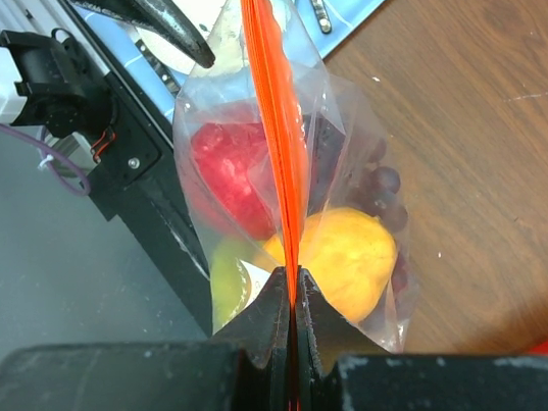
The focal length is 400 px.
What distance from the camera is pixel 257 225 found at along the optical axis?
204mm

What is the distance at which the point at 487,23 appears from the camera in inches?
16.91

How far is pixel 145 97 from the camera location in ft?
1.708

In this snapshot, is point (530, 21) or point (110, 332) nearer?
point (530, 21)

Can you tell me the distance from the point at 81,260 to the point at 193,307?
170mm

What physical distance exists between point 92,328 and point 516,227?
54.8 centimetres

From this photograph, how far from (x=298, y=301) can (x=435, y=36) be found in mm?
435

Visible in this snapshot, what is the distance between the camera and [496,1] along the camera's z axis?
42.7cm

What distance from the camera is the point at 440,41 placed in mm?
441

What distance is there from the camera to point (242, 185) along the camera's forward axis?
208mm

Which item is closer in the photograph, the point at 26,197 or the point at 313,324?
the point at 313,324

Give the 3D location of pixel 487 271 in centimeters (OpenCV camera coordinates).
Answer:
(24.0, 7.5, 43.4)

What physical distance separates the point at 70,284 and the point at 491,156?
0.555m

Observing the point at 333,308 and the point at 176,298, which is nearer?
the point at 333,308

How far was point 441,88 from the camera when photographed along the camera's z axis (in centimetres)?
44.2

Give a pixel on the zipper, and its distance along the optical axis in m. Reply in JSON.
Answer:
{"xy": [267, 95], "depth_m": 0.115}

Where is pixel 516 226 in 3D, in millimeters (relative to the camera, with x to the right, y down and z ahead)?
(269, 24, 426)

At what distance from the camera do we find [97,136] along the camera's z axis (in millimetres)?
522
